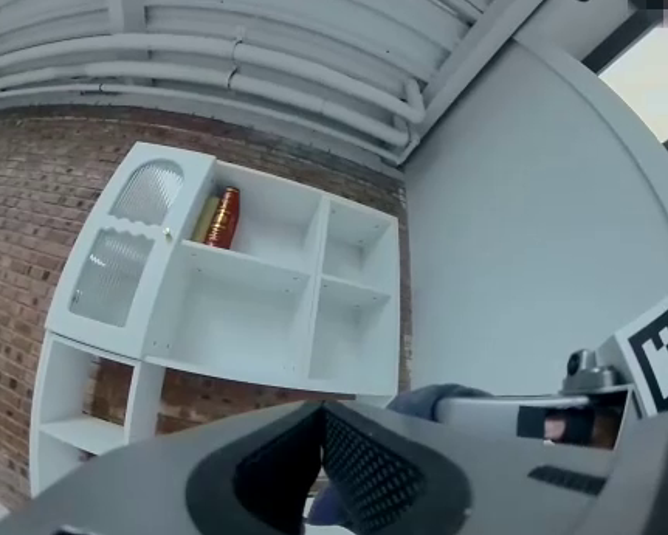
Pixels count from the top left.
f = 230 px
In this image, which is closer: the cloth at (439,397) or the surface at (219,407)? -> cloth at (439,397)
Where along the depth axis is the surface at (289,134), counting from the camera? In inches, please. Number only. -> 51.6
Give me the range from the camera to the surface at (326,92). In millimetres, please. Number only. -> 1153
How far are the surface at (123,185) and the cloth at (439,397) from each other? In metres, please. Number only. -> 0.880
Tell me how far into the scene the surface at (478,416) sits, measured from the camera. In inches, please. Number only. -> 4.8
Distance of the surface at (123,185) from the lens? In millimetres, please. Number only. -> 540
